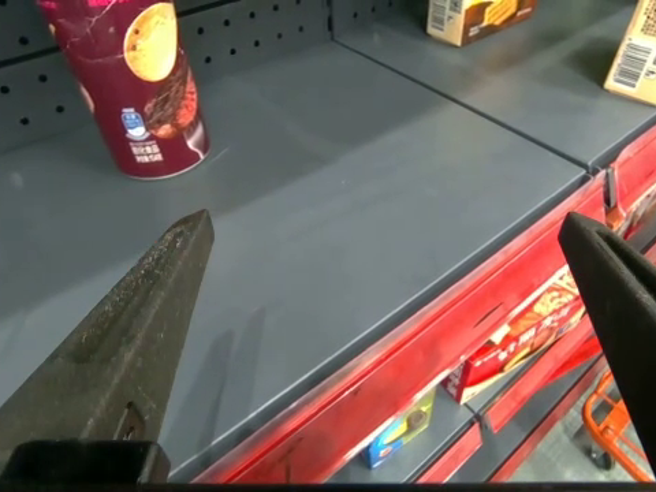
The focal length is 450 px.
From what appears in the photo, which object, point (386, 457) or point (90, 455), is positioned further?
point (386, 457)

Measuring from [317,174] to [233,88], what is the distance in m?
0.147

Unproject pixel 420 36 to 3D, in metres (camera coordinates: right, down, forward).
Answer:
(0.097, -0.218, 0.460)

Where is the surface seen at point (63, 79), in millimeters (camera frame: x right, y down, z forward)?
(-202, -127, 351)

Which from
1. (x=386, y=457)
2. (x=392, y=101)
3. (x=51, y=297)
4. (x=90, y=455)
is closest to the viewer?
(x=90, y=455)

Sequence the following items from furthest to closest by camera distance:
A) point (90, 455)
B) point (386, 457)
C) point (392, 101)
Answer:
point (386, 457)
point (392, 101)
point (90, 455)

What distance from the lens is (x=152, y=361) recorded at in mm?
89

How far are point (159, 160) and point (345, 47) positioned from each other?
9.34 inches

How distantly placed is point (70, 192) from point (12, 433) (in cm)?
29.2

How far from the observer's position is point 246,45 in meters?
0.417

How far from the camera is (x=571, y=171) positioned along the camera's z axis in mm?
317

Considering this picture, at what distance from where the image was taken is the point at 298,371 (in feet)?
0.732

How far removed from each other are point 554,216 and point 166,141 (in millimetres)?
268

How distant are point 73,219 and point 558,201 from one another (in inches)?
12.95

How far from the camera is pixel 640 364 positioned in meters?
0.086

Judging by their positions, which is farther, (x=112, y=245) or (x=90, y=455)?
(x=112, y=245)

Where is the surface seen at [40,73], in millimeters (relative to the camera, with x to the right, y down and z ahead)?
(-213, -128, 341)

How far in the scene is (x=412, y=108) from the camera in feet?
1.232

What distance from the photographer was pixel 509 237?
0.279 meters

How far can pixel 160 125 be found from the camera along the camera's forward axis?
11.69 inches

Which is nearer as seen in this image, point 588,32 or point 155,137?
point 155,137

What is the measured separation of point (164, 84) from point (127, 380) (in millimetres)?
248

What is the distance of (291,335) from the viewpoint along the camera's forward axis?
23.7 centimetres
